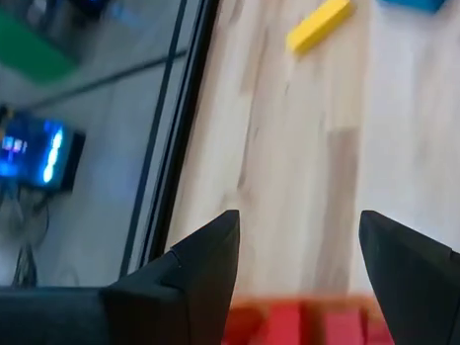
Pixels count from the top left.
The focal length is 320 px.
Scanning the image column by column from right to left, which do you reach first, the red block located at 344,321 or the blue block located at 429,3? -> the blue block
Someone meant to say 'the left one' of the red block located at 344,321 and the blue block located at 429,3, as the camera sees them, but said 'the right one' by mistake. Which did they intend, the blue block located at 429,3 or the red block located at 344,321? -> the red block
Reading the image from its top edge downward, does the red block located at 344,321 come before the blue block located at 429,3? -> no
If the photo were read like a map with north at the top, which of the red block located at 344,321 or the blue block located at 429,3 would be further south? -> the red block
